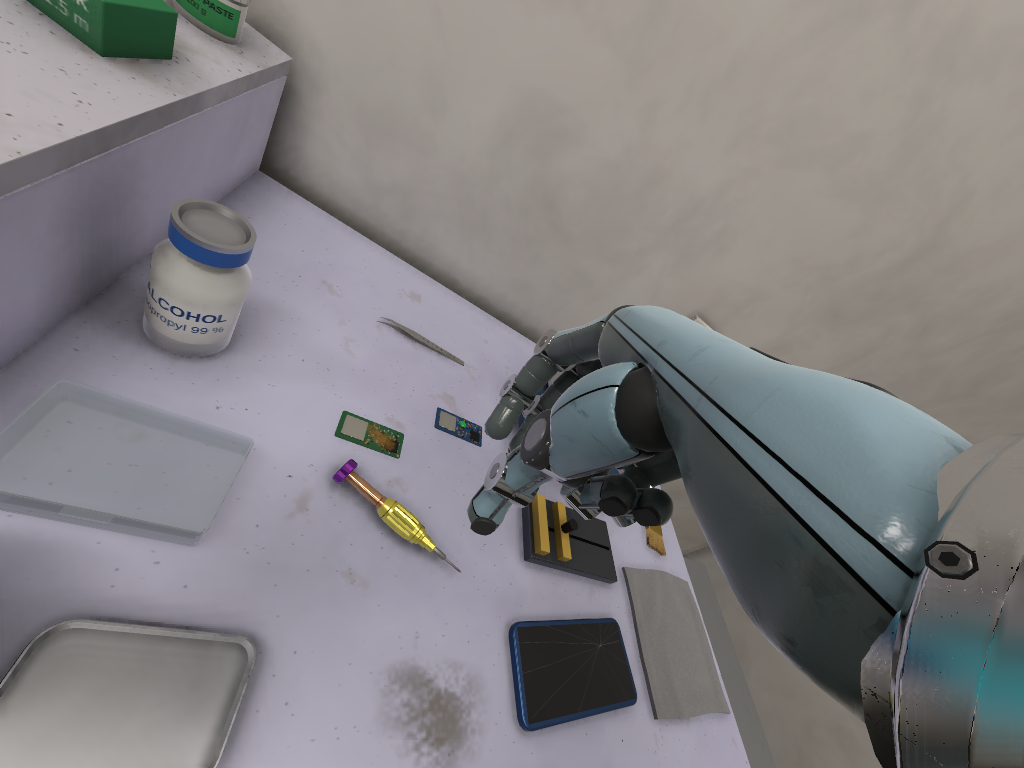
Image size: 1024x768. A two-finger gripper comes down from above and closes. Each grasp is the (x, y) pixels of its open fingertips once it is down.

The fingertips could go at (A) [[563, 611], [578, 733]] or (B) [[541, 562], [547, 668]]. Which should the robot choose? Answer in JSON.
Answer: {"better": "A", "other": "finger_hits_object"}

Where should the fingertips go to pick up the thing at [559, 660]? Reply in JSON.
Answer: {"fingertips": [[563, 609], [586, 733]]}

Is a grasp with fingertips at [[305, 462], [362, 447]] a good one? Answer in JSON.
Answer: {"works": false, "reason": "misses"}

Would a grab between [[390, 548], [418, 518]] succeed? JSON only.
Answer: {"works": true}

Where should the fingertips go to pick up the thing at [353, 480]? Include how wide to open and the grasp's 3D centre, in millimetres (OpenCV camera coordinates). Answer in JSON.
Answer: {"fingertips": [[377, 537], [403, 500]], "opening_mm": 38, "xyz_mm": [-98, 108, 309]}

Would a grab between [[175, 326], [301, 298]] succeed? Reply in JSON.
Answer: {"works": false, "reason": "misses"}

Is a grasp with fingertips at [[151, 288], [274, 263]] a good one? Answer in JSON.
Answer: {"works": true}

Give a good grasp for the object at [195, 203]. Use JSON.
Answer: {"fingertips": [[137, 241], [265, 281]]}

